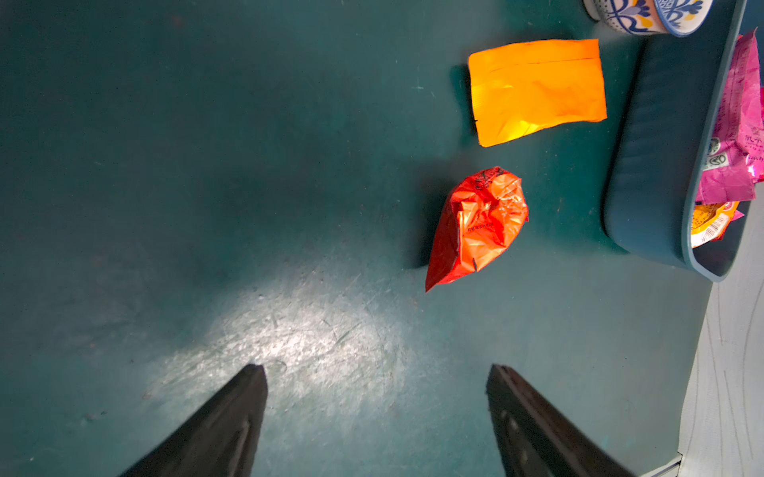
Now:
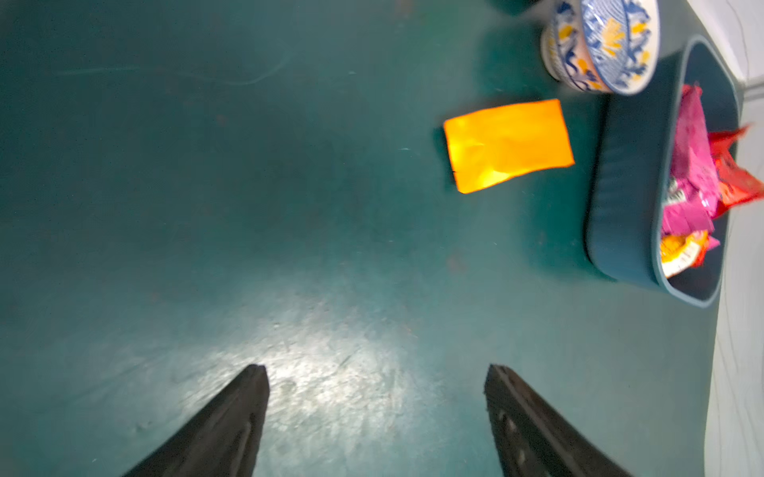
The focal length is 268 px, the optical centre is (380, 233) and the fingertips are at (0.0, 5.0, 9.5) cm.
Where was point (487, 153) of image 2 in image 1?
[514, 99]
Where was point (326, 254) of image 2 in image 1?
[321, 214]
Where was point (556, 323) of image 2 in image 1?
[565, 297]
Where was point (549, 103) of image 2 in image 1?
[587, 43]
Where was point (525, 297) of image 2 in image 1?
[538, 269]
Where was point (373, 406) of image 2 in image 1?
[374, 385]
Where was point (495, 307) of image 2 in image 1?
[506, 279]
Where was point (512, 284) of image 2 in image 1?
[526, 254]
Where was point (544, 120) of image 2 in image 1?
[580, 62]
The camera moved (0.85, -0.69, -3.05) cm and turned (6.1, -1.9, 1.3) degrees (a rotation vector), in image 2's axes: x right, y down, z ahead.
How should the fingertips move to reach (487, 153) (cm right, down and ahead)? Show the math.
Same point in image 1: (514, 99)
Lens distortion: small
Corrected for the turn = (514, 99) rotated by (-6.1, 1.9, -1.3) degrees = (516, 128)
Parallax in x = 516 − 487 = 29 px
Pixels from centre = 516 − 380 = 136 px
Depth = (focal length × move right − pixels from centre × move ahead) ÷ parallax = (268 × 0.85 − 136 × (-3.05)) ÷ 29 = (227.8 − (-414.8)) ÷ 29 = 642.6 ÷ 29 = 22.2 cm
Right of the camera ≈ 8.9 cm
Down from the camera ≈ -6.2 cm
Offset = (right, down, depth) − fingertips = (8.9, -6.2, 22.2) − (0.0, 5.0, 9.5) = (8.9, -11.2, 12.7) cm
Between the fingers? no
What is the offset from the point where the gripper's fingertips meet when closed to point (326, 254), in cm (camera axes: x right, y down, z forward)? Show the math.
Same point in image 1: (321, 214)
Lens distortion: small, but non-square pixels can throw off triangulation
Depth ≈ 17.7 cm
Right of the camera = (x − centre x) × depth ÷ focal length = (326 − 380) × 17.7 ÷ 268 = -3.6 cm
Down from the camera = (y − centre y) × depth ÷ focal length = (254 − 233) × 17.7 ÷ 268 = 1.4 cm
Offset = (right, down, depth) − fingertips = (-3.6, 1.4, 17.7) − (0.0, 5.0, 9.5) = (-3.6, -3.6, 8.2) cm
Between the fingers? no
